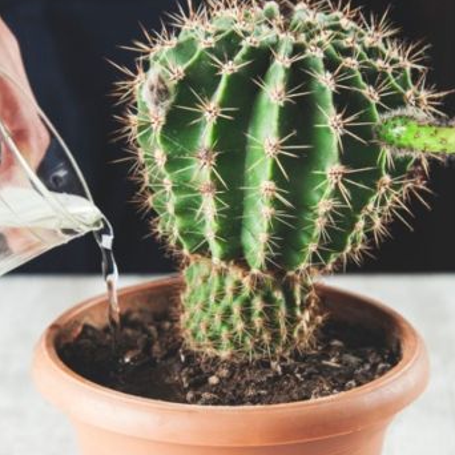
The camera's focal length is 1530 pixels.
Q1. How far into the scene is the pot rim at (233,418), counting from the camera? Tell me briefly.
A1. From the lens, the pot rim at (233,418) is about 21.1 inches away.

